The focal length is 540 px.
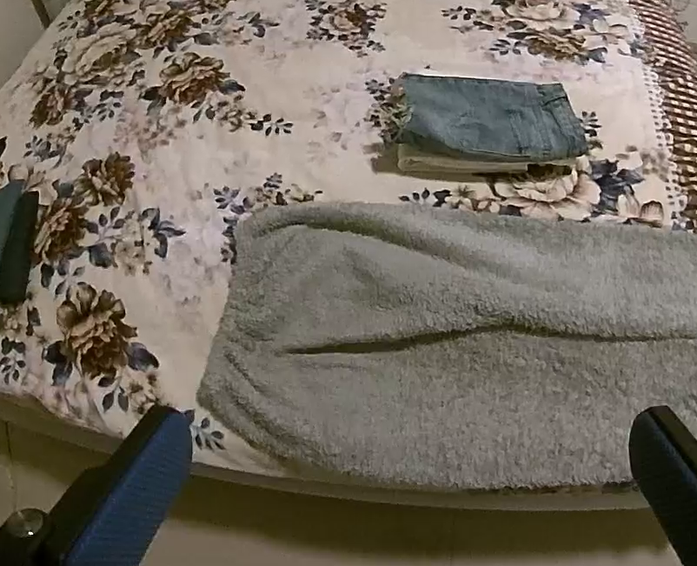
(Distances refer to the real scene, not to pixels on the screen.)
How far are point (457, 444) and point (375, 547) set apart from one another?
0.479 metres

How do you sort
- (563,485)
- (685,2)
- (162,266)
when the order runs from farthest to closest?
(685,2) > (162,266) > (563,485)

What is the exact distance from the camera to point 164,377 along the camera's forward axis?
77.7 centimetres

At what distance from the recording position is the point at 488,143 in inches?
31.78

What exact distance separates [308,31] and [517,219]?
635 millimetres

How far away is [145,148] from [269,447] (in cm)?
60.6

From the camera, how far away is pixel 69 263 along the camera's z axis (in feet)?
2.816

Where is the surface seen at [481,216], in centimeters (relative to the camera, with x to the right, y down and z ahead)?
(20.9, -10.5, 81.5)

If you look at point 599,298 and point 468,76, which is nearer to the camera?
point 599,298

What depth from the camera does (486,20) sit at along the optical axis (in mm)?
1069

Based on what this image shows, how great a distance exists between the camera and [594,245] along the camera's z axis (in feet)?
2.519

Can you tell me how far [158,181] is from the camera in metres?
0.917

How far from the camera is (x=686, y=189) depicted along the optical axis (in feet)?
2.624

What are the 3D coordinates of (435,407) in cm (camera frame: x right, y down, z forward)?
(11.8, 17.2, 71.2)

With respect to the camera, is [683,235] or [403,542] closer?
[683,235]

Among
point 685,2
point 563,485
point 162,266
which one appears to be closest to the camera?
point 563,485

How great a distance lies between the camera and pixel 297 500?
1.066 meters

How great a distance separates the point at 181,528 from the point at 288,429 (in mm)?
566

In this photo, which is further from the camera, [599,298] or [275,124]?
[275,124]

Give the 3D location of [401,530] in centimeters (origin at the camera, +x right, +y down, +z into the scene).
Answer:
(10.0, 52.0, 102.9)

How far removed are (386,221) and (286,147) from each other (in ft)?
0.833

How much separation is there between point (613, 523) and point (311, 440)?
0.756 metres

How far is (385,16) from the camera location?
1.085 m
